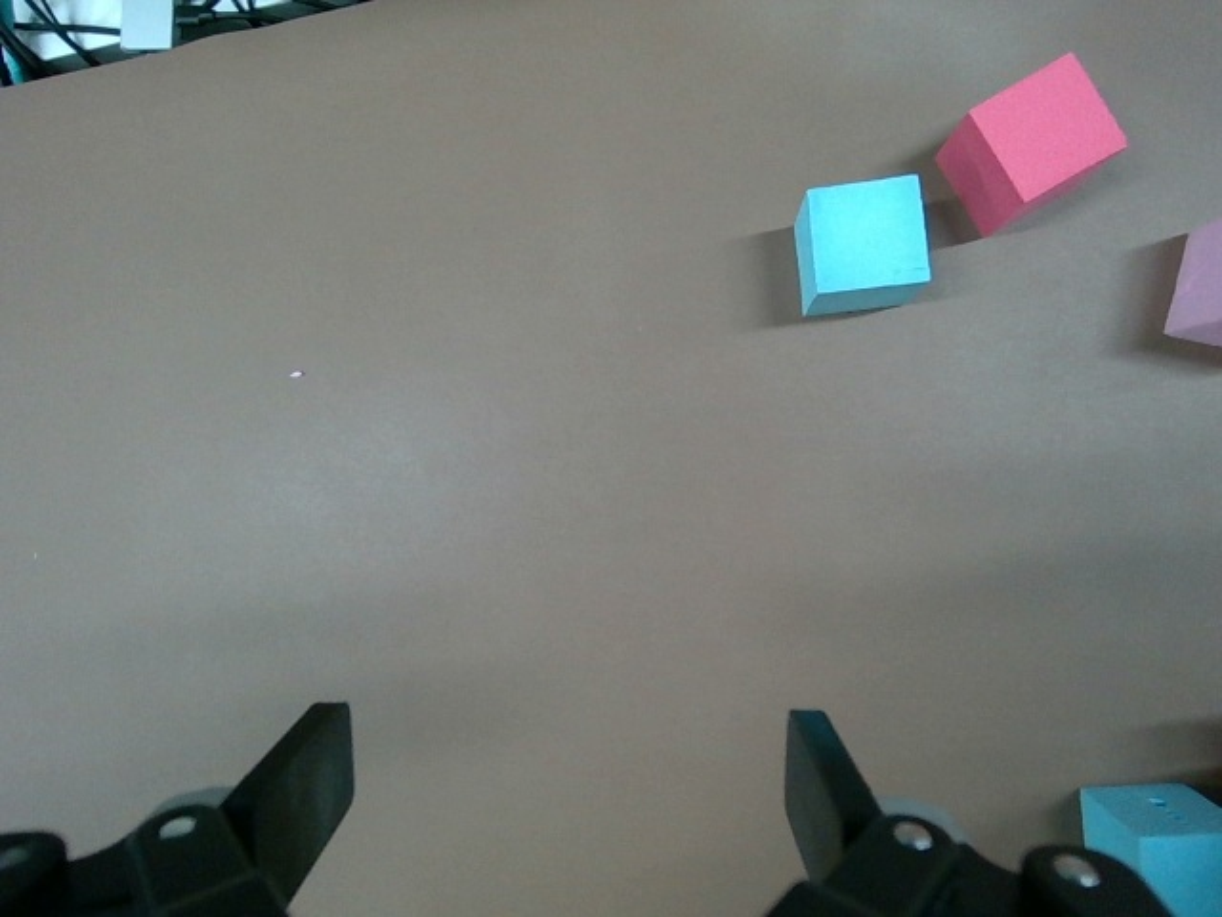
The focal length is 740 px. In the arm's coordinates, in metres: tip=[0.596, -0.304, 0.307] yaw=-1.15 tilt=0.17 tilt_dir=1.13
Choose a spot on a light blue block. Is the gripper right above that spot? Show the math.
Light blue block: pixel (1159, 830)
Going straight down, the gripper lands at: (655, 581)
Offset right in the image ≈ 0.271 m
Offset up in the image ≈ -0.128 m
Image right, in the arm's axes = (cos(yaw), sin(yaw)) = (cos(-1.15), sin(-1.15)) = (0.408, -0.913)
Image up, in the arm's axes = (-sin(yaw), cos(yaw)) = (0.913, 0.408)
Move = offset right * image right + offset up * image up = 0.271 * (0.408, -0.913) + (-0.128) * (0.913, 0.408) = (-0.006, -0.300) m
Goal = tip + move = (0.596, -0.304) + (-0.006, -0.300) = (0.590, -0.604) m
Length of the move = sqrt((-0.006)^2 + (-0.300)^2) = 0.300 m
Lined up (within 0.02 m)? 0.300 >= 0.02, so no
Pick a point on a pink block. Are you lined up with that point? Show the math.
Pink block: pixel (1024, 148)
Going straight down, the gripper lands at: (655, 581)
Offset right in the image ≈ 0.207 m
Offset up in the image ≈ 0.238 m
Image right, in the arm's axes = (cos(yaw), sin(yaw)) = (cos(-1.15), sin(-1.15)) = (0.408, -0.913)
Image up, in the arm's axes = (-sin(yaw), cos(yaw)) = (0.913, 0.408)
Move = offset right * image right + offset up * image up = 0.207 * (0.408, -0.913) + 0.238 * (0.913, 0.408) = (0.302, -0.092) m
Goal = tip + move = (0.596, -0.304) + (0.302, -0.092) = (0.898, -0.396) m
Length of the move = sqrt(0.302^2 + (-0.092)^2) = 0.316 m
Lined up (within 0.02 m)? 0.316 >= 0.02, so no
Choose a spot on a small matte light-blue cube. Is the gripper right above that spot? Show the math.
Small matte light-blue cube: pixel (860, 234)
Going straight down, the gripper lands at: (655, 581)
Offset right in the image ≈ 0.121 m
Offset up in the image ≈ 0.196 m
Image right, in the arm's axes = (cos(yaw), sin(yaw)) = (cos(-1.15), sin(-1.15)) = (0.408, -0.913)
Image up, in the arm's axes = (-sin(yaw), cos(yaw)) = (0.913, 0.408)
Move = offset right * image right + offset up * image up = 0.121 * (0.408, -0.913) + 0.196 * (0.913, 0.408) = (0.228, -0.031) m
Goal = tip + move = (0.596, -0.304) + (0.228, -0.031) = (0.824, -0.335) m
Length of the move = sqrt(0.228^2 + (-0.031)^2) = 0.230 m
Lined up (within 0.02 m)? 0.230 >= 0.02, so no
